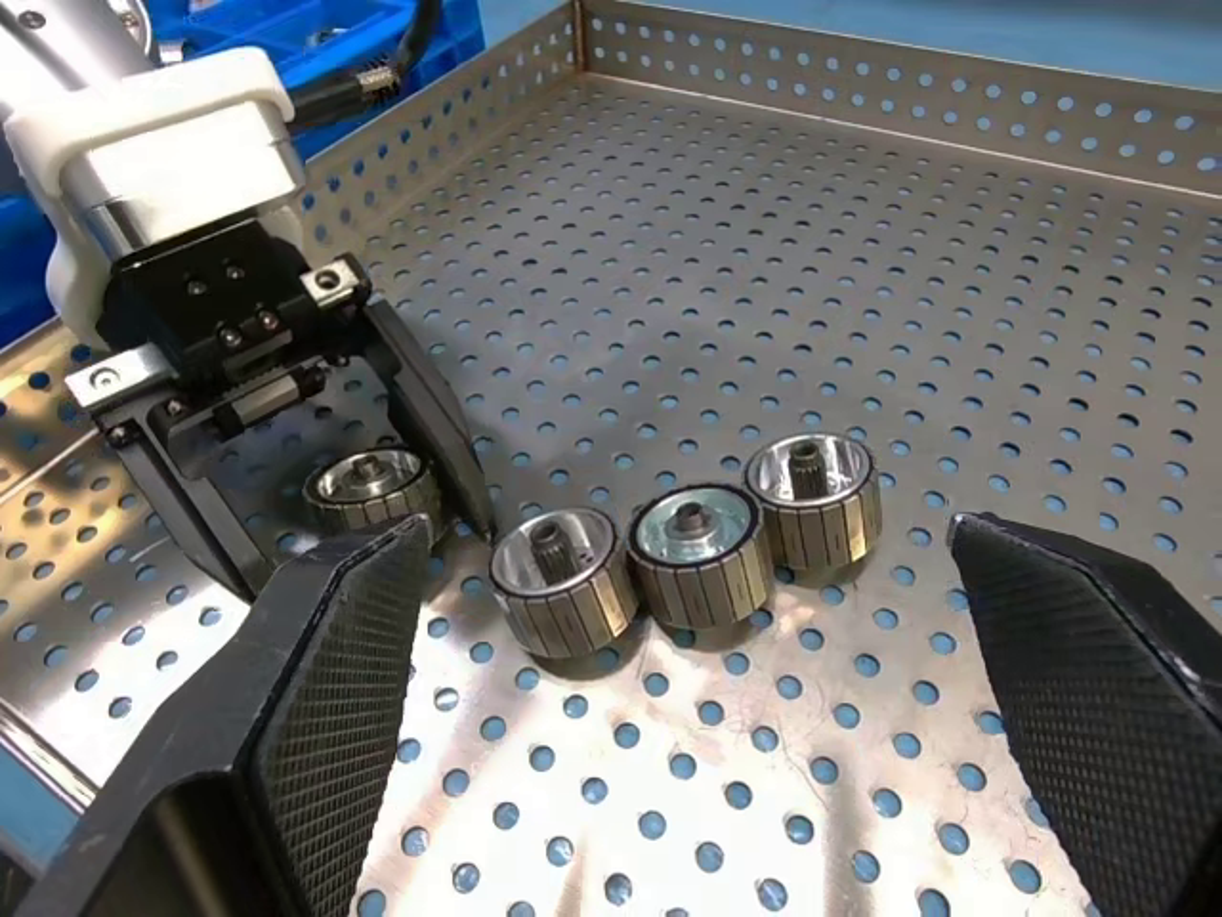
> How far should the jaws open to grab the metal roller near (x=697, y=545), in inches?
1.3
